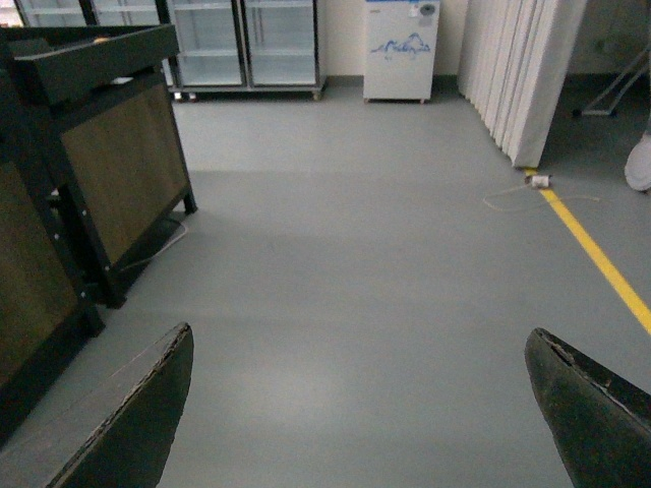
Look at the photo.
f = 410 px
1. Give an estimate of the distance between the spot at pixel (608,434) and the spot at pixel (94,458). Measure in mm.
90 millimeters
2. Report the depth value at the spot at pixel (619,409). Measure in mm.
71 millimeters
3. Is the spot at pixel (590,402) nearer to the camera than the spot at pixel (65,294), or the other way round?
The spot at pixel (590,402)
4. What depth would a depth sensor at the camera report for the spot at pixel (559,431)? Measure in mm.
87 millimeters
